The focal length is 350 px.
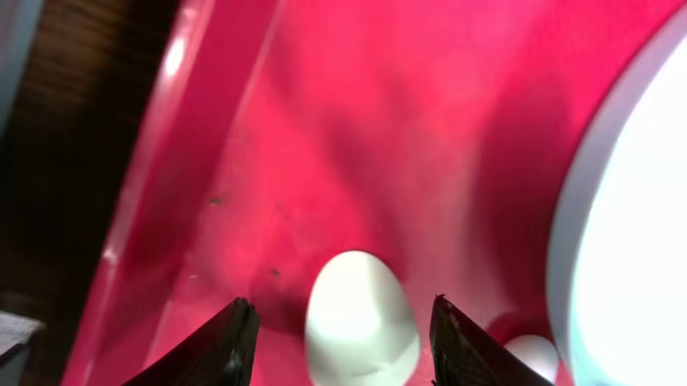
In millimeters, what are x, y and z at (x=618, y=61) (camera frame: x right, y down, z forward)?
(80, -39, 100)

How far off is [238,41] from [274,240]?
2.03 inches

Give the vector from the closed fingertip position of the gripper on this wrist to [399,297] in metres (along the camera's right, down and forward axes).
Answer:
(0.017, -0.003, 0.007)

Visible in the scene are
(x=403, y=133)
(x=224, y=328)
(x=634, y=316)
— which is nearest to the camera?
(x=224, y=328)

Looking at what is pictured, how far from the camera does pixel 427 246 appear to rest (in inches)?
4.18

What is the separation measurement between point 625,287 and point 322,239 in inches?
4.16

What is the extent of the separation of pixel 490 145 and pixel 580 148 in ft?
0.098

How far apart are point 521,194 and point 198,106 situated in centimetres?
9.4

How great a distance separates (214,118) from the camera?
8.3 centimetres

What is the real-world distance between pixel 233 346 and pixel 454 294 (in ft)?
0.230

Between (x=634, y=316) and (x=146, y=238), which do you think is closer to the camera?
(x=146, y=238)

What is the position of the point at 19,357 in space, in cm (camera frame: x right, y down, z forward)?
(-8.8, 4.4, 9.3)

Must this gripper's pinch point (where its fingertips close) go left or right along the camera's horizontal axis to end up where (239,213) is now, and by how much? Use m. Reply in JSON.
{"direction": "left", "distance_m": 0.027}

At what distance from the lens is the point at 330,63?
88mm

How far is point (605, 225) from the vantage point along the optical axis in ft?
0.356

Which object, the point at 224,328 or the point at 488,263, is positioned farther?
the point at 488,263

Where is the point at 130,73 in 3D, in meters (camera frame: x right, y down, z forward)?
(-0.050, -0.028, 0.081)

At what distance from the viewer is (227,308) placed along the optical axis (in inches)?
3.31

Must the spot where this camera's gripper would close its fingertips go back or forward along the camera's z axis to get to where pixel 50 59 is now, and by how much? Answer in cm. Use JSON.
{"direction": "back", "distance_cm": 1.7}

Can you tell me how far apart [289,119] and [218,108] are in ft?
0.057

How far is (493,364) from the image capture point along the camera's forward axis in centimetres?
6.0

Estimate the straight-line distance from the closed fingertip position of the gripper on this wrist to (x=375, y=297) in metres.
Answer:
0.011

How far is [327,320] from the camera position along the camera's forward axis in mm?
99

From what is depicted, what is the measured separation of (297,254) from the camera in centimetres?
10.0

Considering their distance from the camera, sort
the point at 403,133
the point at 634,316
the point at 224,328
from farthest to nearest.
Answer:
the point at 634,316
the point at 403,133
the point at 224,328

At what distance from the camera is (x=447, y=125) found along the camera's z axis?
0.097 meters

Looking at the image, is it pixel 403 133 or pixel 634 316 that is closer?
pixel 403 133
